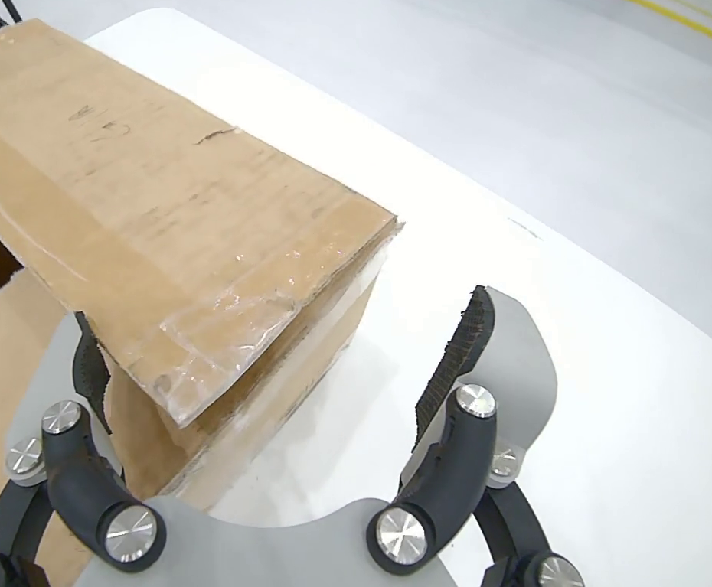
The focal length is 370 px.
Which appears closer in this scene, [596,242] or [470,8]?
[596,242]

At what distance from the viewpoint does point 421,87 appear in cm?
146.7

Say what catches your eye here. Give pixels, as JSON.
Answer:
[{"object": "box", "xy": [292, 340]}]

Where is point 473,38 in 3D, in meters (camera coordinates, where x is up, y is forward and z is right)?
(1.115, 1.645, 0.513)

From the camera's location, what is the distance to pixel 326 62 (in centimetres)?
151.2

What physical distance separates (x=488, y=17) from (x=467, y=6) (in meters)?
0.127

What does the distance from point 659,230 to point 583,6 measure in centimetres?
135.9

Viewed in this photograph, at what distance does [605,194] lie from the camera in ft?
4.248

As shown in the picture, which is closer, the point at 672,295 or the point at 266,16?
the point at 672,295

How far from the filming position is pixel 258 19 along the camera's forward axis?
1.632 meters

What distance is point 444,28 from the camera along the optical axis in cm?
166.8

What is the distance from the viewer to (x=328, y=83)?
1.448m

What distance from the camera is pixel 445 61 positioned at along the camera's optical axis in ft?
5.103

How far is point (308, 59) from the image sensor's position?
151.7cm

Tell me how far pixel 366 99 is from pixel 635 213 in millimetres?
990

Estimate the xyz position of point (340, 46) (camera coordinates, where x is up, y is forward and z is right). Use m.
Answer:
(1.078, 1.566, -0.072)

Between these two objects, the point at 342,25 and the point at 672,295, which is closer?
the point at 672,295

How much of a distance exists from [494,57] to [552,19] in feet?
1.584
